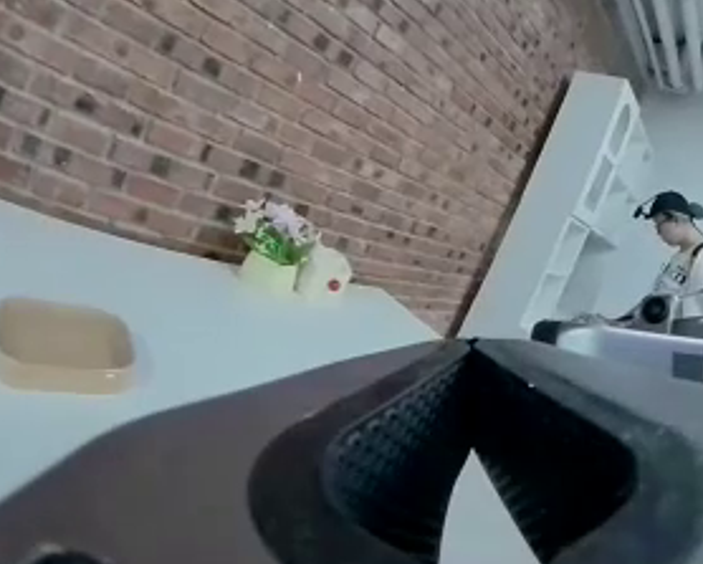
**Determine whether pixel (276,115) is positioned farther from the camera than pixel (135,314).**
Yes

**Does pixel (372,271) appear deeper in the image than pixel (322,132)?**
Yes

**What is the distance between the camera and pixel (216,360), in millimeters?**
~672 mm

